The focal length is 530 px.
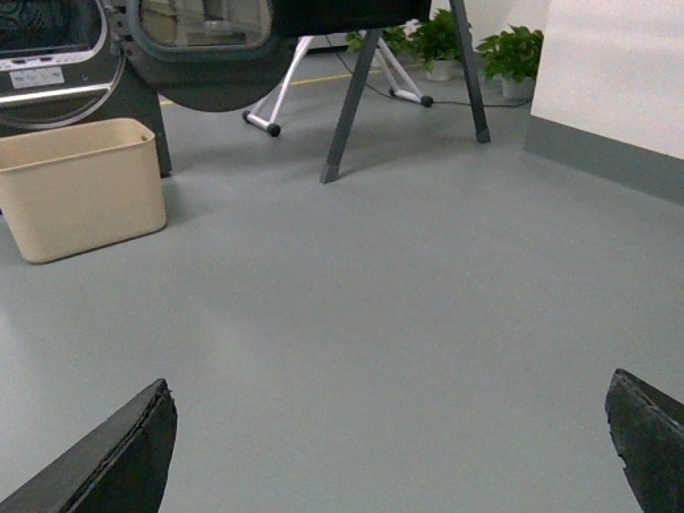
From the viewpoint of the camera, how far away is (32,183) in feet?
3.620

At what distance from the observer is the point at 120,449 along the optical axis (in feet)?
0.257

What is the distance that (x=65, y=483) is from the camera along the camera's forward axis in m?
0.070

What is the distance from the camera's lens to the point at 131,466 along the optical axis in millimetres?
81

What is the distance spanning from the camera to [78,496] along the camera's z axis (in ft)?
0.225
